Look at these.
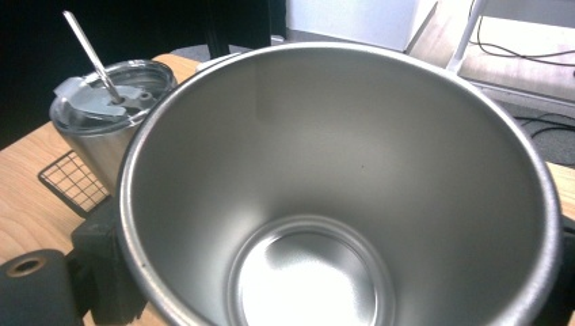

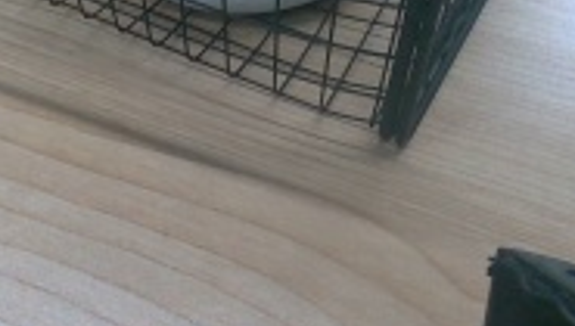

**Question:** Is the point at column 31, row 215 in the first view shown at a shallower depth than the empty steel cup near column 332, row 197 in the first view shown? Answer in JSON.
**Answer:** {"estimate": false}

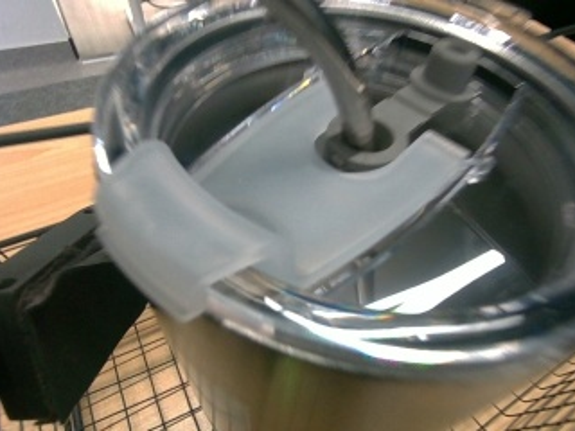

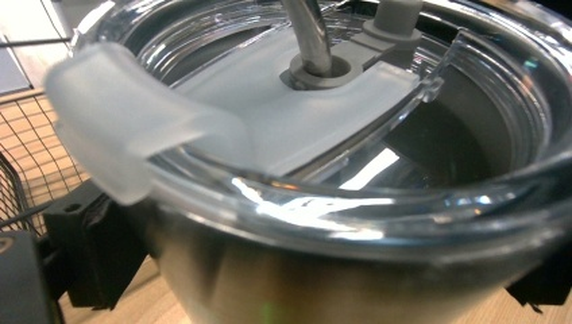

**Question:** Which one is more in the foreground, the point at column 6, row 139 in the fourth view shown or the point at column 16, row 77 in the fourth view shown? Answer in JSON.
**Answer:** {"estimate": "point at column 6, row 139 in the fourth view shown"}

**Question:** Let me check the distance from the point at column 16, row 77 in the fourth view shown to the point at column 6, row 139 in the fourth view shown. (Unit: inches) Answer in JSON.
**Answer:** {"estimate_in": 61.4}

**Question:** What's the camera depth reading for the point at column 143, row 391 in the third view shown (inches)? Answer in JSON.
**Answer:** {"estimate_in": 7.4}

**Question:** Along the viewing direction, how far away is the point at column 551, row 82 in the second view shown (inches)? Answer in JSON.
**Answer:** {"estimate_in": 7.7}

